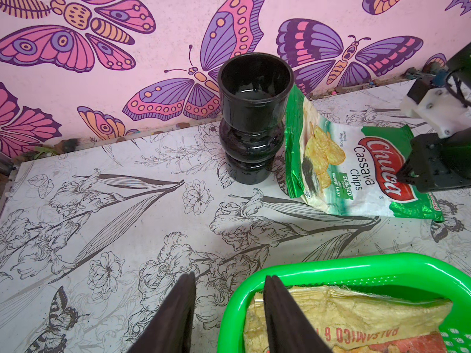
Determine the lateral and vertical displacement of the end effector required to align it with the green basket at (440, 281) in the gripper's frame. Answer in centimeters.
It's 21.0 cm to the right and 9.1 cm down.
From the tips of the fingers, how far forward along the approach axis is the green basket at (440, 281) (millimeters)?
Looks like 68 mm.
